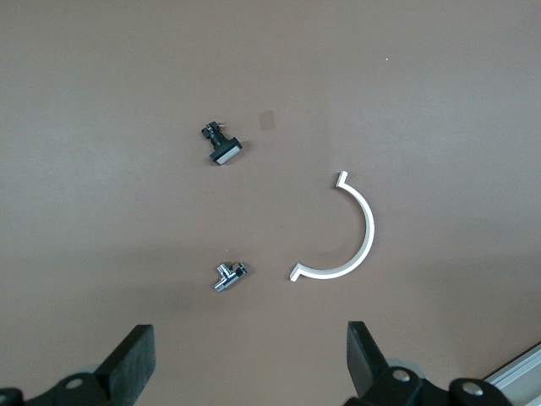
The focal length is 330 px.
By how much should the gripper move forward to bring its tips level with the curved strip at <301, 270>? ~36.2 cm
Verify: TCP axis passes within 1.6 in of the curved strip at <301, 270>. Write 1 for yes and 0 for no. 0
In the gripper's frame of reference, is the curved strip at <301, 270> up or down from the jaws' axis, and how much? 7.3 cm down
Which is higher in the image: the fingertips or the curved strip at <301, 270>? the curved strip at <301, 270>
